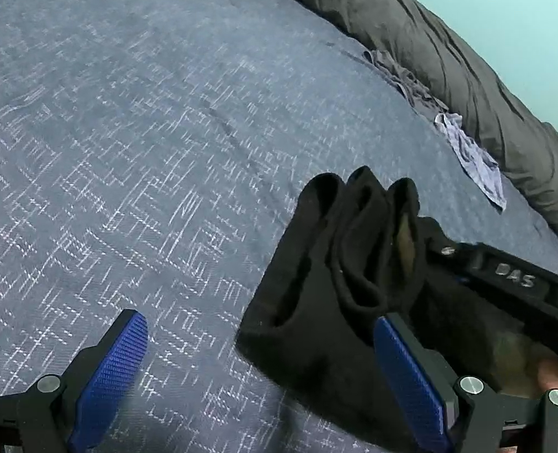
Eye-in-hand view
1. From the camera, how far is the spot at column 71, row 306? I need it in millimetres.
128
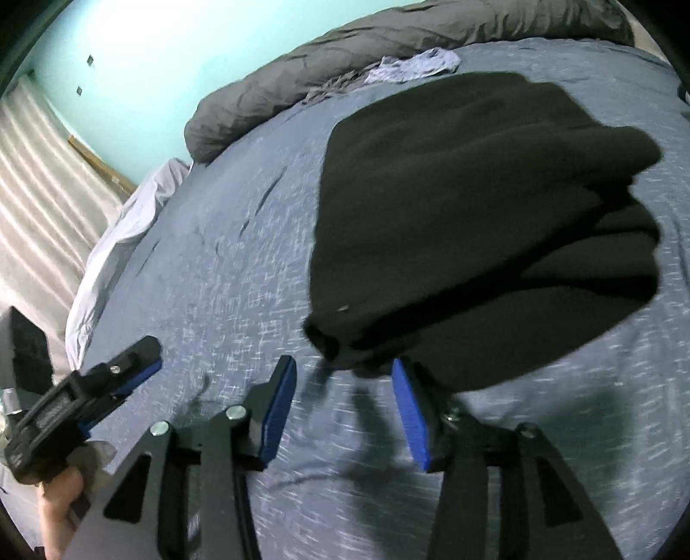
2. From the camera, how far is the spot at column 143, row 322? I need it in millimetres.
364
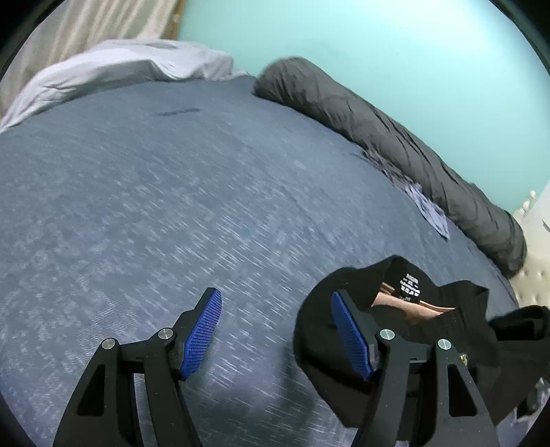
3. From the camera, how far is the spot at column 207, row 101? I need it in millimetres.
512
